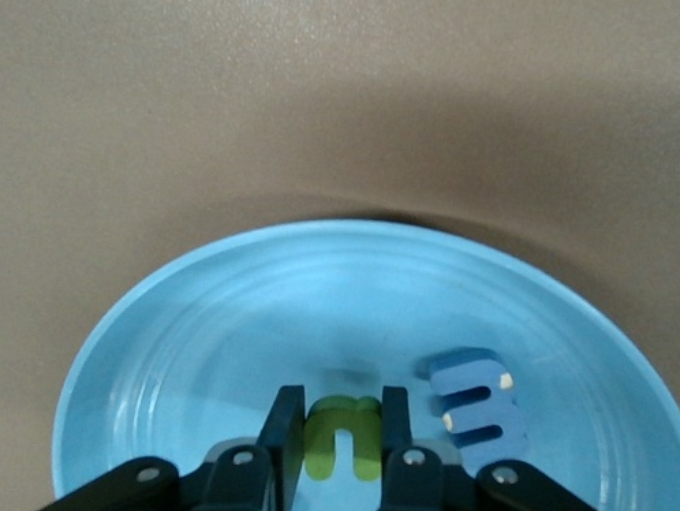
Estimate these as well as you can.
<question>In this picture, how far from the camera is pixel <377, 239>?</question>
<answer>6 inches</answer>
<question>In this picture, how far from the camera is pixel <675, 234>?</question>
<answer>6 inches</answer>
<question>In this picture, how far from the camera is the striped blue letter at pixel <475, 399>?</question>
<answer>6 inches</answer>
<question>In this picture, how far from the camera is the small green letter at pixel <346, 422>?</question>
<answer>6 inches</answer>
